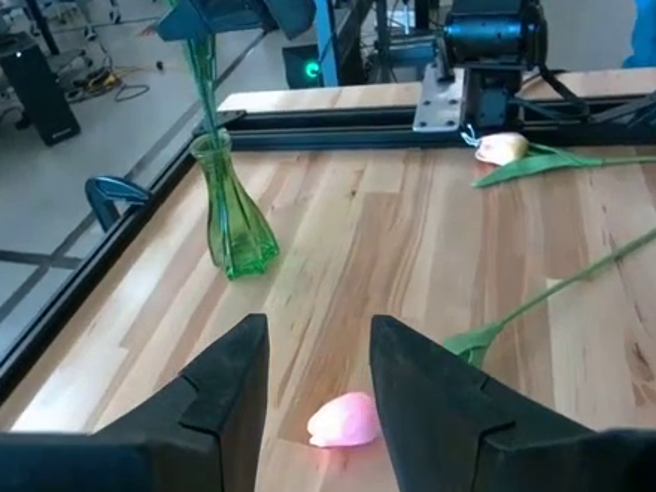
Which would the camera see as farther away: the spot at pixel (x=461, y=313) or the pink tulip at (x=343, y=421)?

The spot at pixel (x=461, y=313)

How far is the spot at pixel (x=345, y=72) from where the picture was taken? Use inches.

Roughly 75.1 inches

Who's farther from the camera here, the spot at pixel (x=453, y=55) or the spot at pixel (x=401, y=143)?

The spot at pixel (x=401, y=143)

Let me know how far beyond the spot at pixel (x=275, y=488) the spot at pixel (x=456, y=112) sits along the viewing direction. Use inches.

Roughly 11.6 inches

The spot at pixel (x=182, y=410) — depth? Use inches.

Roughly 2.4 inches

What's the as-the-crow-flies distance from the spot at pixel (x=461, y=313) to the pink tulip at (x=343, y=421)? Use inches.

Roughly 5.6 inches

